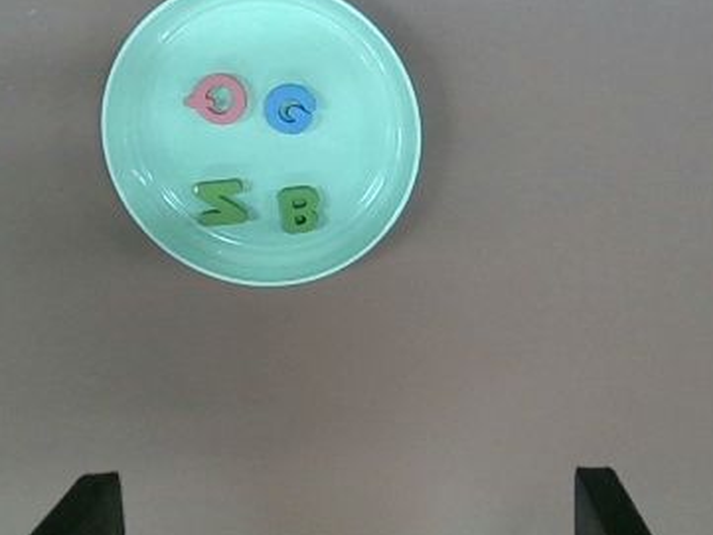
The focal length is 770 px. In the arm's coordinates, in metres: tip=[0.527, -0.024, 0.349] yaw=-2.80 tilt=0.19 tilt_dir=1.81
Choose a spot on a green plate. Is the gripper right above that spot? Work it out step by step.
Green plate: pixel (261, 123)
Going straight down, the gripper lands at: (387, 137)
Gap right in the image ~ -0.081 m
Gap up in the image ~ 0.010 m
Image right, in the arm's axes = (cos(yaw), sin(yaw)) = (cos(-2.80), sin(-2.80)) = (-0.942, -0.335)
Image up, in the arm's axes = (-sin(yaw), cos(yaw)) = (0.335, -0.942)
Move = gap right * image right + gap up * image up = -0.081 * (-0.942, -0.335) + 0.010 * (0.335, -0.942) = (0.080, 0.018) m
New position = tip + move = (0.527, -0.024) + (0.080, 0.018) = (0.607, -0.006) m
Length of the move = sqrt(0.080**2 + 0.018**2) = 0.082 m
Lined up (within 0.02 m)? 0.082 >= 0.02, so no
